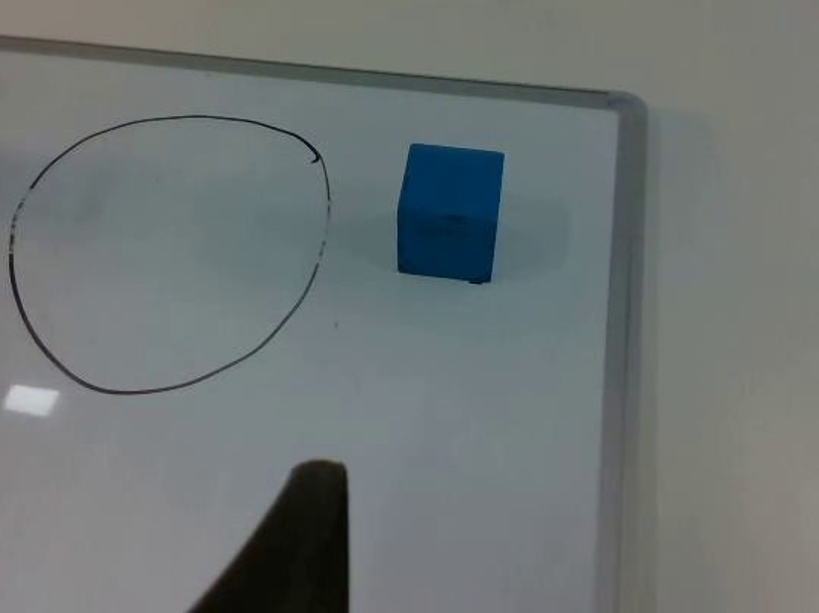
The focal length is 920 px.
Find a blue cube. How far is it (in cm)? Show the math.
Location: (454, 183)
Edges: (440, 277), (455, 148)
Size in the image = sqrt((455 - 440)^2 + (277 - 148)^2) = 130 px
Real size: about 6.6 cm
Depth = focal length * real size / size in the image = 920 * 6.6 / 130 = 46.7 cm
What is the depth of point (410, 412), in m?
0.42
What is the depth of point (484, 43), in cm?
61.6
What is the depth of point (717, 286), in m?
0.47
